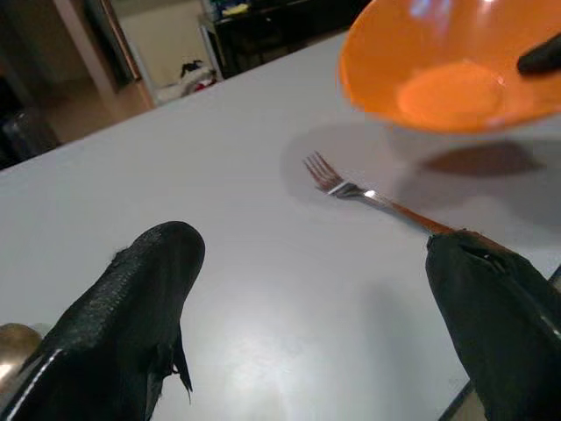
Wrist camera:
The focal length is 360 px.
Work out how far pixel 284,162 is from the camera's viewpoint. ~39.5cm
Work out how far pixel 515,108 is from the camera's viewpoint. ~25.8cm
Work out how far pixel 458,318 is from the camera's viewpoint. ~8.2cm
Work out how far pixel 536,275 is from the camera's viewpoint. ~6.8cm
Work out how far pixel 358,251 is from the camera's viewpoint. ~26.5cm
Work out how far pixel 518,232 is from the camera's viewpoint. ~24.9cm
